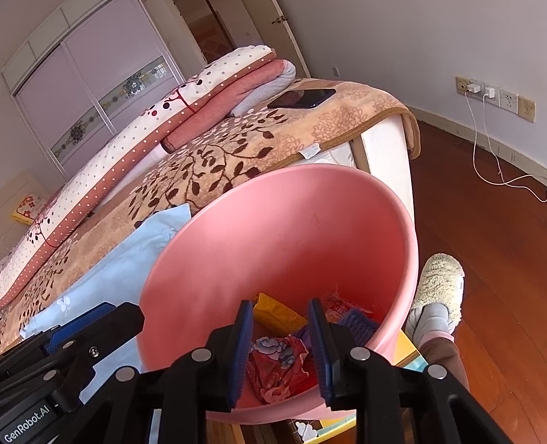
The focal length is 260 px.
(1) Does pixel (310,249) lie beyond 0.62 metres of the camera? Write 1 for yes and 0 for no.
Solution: 0
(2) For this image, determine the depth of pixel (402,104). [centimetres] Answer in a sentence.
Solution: Looking through the camera, pixel (402,104) is about 36 centimetres away.
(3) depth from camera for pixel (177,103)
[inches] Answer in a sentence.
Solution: Pixel (177,103) has a depth from the camera of 21 inches.
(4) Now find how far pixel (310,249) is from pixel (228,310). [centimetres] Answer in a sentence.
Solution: Pixel (228,310) and pixel (310,249) are 12 centimetres apart.
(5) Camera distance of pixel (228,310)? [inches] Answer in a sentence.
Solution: Seen from the camera, pixel (228,310) lies at a depth of 11 inches.
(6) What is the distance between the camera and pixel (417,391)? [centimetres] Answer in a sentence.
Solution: The distance from the camera to pixel (417,391) is 6 centimetres.
